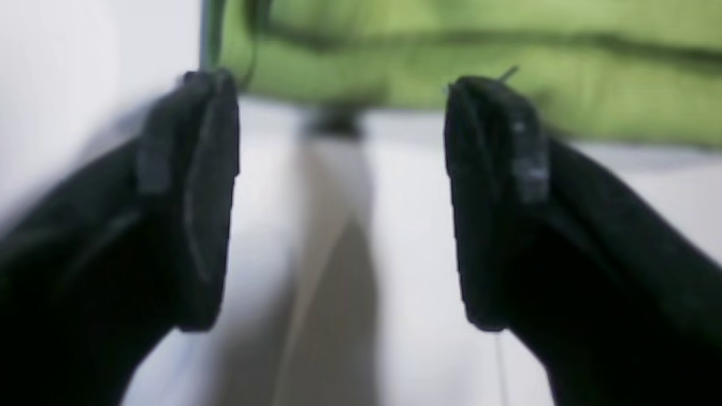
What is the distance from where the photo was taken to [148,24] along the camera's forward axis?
123 mm

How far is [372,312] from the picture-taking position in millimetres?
143

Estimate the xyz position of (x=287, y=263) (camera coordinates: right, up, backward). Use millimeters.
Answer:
(-17, -14, -134)

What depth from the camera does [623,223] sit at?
7.0 cm

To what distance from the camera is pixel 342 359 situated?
0.138 metres

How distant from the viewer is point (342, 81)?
0.132m

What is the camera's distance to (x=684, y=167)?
0.689 ft

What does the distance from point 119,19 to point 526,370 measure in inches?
5.36

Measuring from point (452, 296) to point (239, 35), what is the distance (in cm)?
8.5

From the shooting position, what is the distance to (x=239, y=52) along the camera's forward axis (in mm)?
122

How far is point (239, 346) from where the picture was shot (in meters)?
0.126

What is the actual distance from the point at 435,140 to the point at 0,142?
0.102 metres

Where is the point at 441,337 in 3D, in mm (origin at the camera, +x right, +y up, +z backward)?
(20, -34, -152)

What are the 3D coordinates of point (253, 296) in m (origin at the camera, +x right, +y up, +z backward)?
(-0.024, -0.020, -0.129)

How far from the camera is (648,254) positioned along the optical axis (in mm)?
66
